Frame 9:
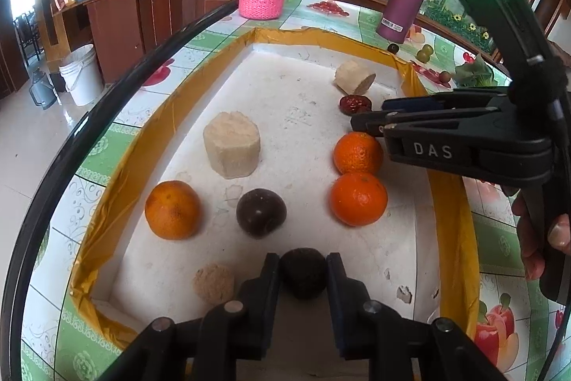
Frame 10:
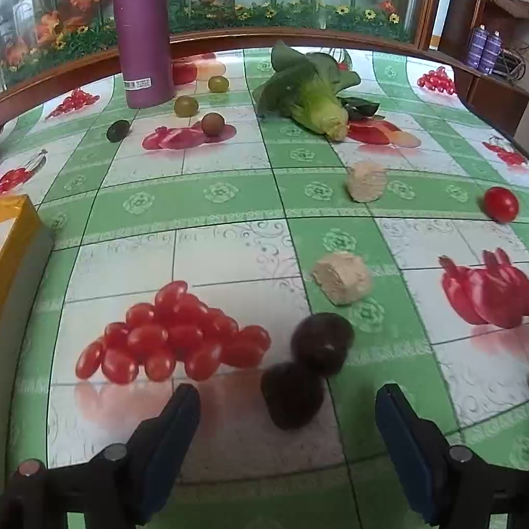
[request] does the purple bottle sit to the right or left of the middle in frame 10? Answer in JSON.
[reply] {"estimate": "left"}
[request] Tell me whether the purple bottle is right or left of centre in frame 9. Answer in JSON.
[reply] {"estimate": "right"}
